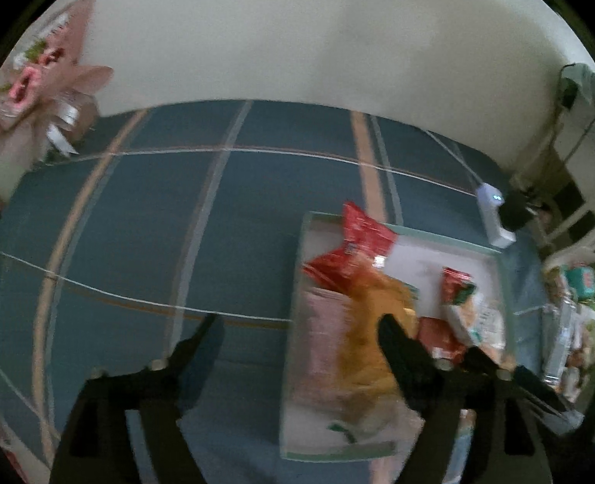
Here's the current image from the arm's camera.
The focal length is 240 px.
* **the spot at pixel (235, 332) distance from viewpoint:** 204 millimeters.
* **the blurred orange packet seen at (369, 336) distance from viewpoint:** 146 millimeters.
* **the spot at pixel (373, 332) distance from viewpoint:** 147 millimeters.
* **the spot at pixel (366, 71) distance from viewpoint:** 330 millimeters.
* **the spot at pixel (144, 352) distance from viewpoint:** 181 millimeters.
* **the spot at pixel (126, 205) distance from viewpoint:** 255 millimeters.
